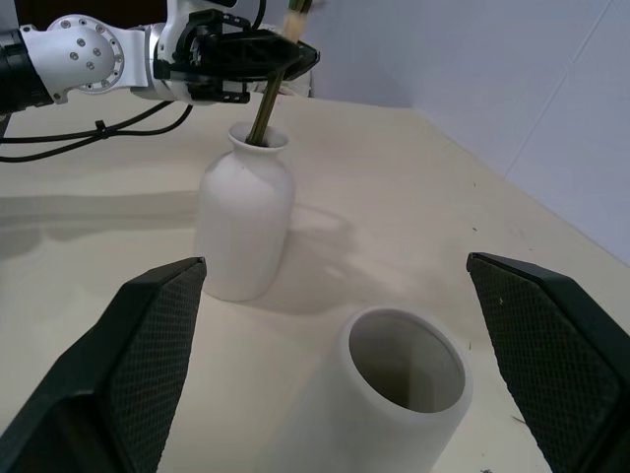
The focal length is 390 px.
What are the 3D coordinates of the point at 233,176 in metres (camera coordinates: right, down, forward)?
(-0.053, -0.041, 0.271)

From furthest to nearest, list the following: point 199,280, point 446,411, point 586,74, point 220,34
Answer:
point 586,74
point 220,34
point 446,411
point 199,280

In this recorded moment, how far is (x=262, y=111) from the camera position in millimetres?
261

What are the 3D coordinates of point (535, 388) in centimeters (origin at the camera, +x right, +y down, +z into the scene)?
(4.4, 3.0, 7.4)

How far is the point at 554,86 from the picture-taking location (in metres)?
0.64

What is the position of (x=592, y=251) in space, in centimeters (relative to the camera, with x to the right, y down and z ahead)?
(42.0, 2.4, 57.1)

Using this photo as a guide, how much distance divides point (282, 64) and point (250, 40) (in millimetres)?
26

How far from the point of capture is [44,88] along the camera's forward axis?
0.29 metres

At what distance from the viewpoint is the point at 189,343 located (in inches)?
3.57

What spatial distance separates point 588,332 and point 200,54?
28.1 cm

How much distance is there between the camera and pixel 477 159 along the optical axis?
0.78 meters

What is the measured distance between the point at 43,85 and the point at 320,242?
0.28 metres

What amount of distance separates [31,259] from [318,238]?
0.861 ft

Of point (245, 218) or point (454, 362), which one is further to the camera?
point (245, 218)

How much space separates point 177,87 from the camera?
29.2 centimetres

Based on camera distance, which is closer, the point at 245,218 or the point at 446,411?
the point at 446,411

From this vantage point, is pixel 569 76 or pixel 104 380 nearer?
pixel 104 380

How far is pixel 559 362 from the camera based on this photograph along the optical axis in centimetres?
6.8

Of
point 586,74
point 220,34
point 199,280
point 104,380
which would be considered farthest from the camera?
point 586,74

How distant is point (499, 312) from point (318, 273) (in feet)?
0.97

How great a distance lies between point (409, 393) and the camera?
0.602 feet

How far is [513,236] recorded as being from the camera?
1.805ft

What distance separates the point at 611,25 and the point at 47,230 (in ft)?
2.53
